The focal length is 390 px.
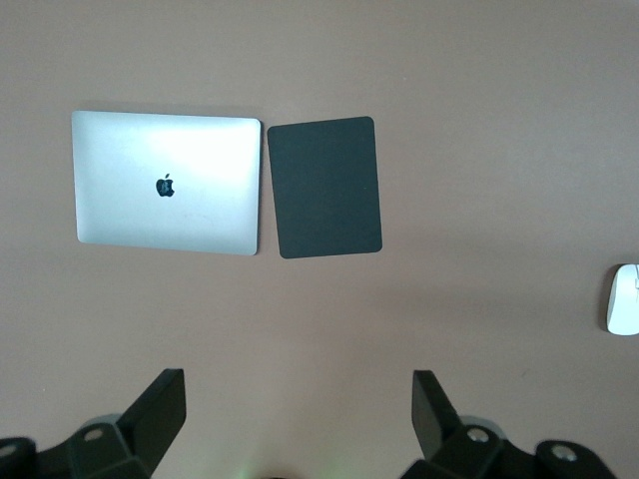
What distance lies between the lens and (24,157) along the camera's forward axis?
0.630 metres

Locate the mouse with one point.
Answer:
(625, 300)

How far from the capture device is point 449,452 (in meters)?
0.098

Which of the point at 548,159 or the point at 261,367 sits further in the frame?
the point at 261,367

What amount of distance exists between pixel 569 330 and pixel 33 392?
936 mm

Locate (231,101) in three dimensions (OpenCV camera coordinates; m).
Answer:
(-0.140, -0.219, 0.592)

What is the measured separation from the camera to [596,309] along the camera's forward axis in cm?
60.6

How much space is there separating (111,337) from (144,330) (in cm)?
6.3

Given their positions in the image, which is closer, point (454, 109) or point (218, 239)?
point (454, 109)

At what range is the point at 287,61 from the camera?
1.893 feet

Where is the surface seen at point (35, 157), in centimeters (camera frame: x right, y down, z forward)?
(-47.1, -14.2, 62.8)

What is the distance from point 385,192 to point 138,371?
529mm

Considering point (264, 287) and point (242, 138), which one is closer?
point (242, 138)

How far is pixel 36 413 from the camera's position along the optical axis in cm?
70.7

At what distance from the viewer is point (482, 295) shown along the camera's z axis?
61.4 cm

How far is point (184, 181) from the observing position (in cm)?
61.1

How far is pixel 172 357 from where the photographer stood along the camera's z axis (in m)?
0.670

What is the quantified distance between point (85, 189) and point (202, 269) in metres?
0.231
